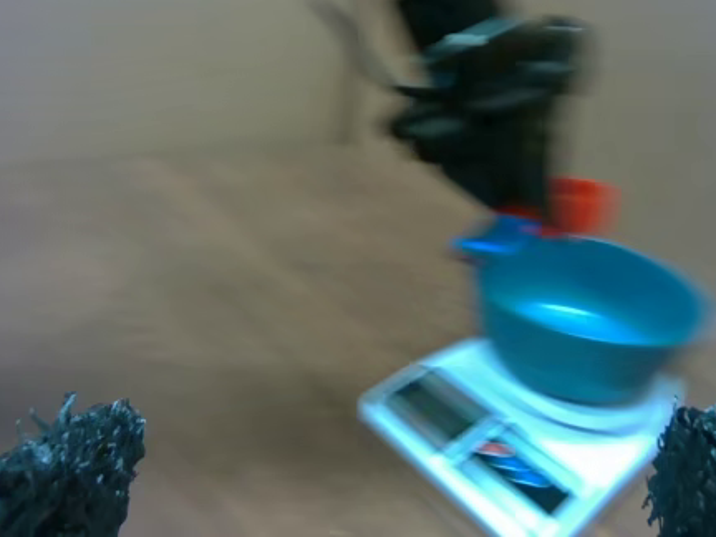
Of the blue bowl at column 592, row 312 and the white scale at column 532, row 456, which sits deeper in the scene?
The blue bowl lies farther out.
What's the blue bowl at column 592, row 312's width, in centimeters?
It's about 13.0 centimeters across.
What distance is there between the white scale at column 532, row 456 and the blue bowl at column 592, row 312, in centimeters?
~16.1 centimeters
